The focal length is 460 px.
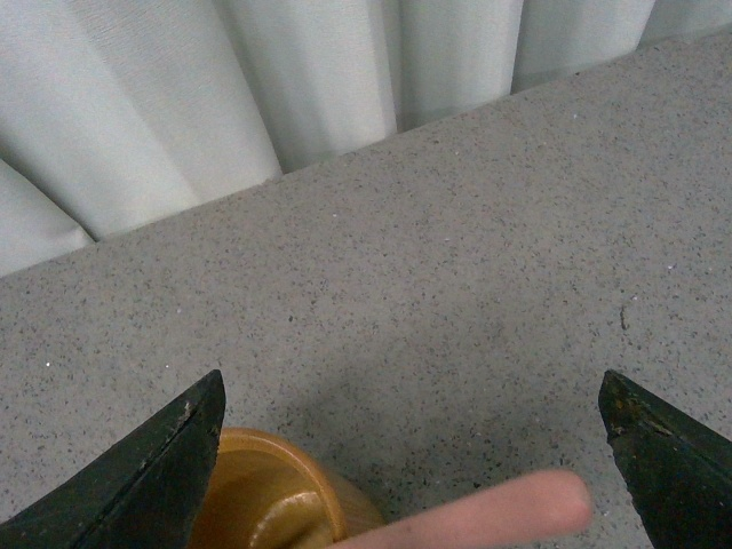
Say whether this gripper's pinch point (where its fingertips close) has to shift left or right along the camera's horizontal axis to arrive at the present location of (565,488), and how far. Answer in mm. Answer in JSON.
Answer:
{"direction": "right", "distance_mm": 17}

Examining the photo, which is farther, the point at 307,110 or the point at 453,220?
the point at 307,110

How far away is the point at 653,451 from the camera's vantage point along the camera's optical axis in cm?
8.3

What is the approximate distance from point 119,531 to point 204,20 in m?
0.300

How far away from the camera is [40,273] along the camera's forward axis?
36.8cm

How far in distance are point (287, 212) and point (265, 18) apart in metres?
0.138

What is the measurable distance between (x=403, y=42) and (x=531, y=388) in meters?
0.298

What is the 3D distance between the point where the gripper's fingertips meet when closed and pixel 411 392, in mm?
185

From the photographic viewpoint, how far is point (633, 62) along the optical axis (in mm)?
400

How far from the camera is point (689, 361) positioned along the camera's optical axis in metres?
0.265

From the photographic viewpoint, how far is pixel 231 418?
0.285 m

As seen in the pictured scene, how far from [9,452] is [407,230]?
0.307m

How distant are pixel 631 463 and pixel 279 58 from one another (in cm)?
34.9

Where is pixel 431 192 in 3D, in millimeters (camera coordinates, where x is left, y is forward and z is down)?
(-51, 356, -68)

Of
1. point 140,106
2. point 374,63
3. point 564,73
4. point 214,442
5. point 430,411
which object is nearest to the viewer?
point 214,442

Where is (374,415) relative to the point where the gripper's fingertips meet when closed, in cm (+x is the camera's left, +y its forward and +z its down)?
(0.3, 17.3, 5.9)

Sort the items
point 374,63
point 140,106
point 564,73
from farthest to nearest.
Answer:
point 564,73 > point 374,63 > point 140,106

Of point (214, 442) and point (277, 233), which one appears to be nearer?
point (214, 442)

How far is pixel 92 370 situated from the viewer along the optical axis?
0.317 metres

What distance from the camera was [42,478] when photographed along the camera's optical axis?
282 mm

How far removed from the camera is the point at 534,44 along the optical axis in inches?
17.21

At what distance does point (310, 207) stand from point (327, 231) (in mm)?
29

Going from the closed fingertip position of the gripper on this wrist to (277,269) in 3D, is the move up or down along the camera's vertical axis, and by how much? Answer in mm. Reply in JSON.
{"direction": "up", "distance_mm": 30}

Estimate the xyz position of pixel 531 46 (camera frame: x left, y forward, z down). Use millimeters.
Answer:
(-161, 441, -228)

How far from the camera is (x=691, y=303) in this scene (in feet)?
0.926

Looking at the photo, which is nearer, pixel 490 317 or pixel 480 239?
pixel 490 317

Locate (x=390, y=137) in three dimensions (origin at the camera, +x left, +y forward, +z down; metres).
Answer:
(-0.021, 0.392, -0.122)
